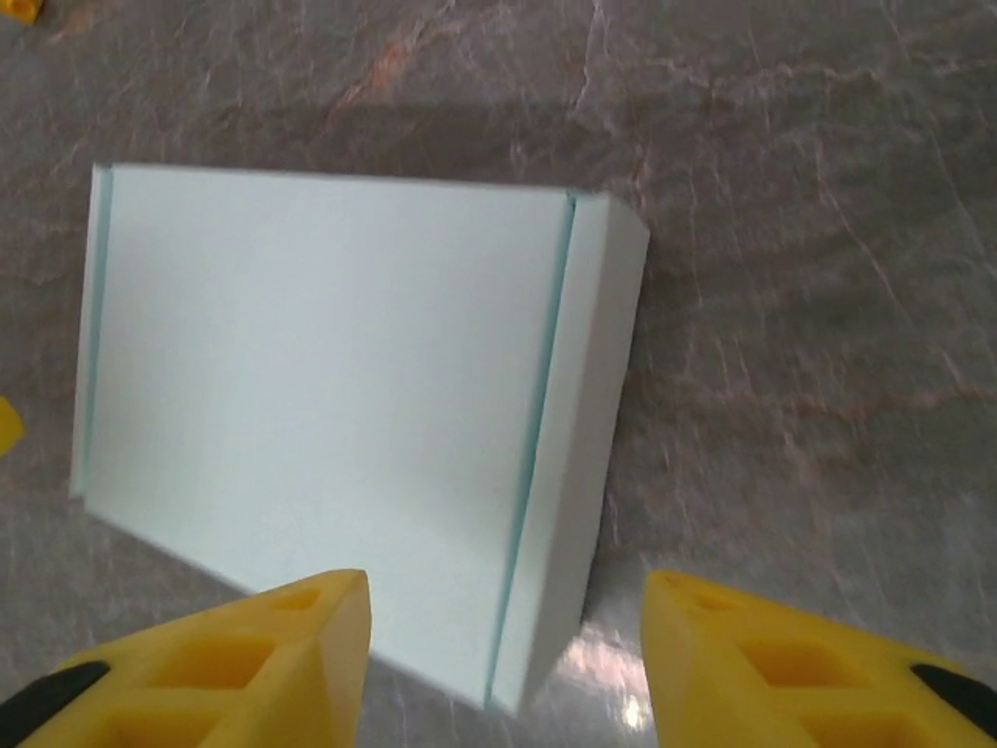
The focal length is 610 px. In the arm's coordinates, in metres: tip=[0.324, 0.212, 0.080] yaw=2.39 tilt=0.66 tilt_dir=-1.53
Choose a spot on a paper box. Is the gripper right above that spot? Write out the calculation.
Paper box: pixel (340, 373)
Spot straight below the gripper: (578, 547)
Gap right in the image ~ -0.052 m
Gap up in the image ~ 0.034 m
Image right, in the arm's axes = (cos(yaw), sin(yaw)) = (cos(2.39), sin(2.39)) = (-0.731, 0.683)
Image up, in the arm's axes = (-sin(yaw), cos(yaw)) = (-0.683, -0.731)
Move = gap right * image right + gap up * image up = -0.052 * (-0.731, 0.683) + 0.034 * (-0.683, -0.731) = (0.015, -0.060) m
Goal = tip + move = (0.324, 0.212) + (0.015, -0.060) = (0.339, 0.152) m
Length of the move = sqrt(0.015**2 + (-0.060)**2) = 0.062 m
Lined up (within 0.02 m)? 0.062 >= 0.02, so no
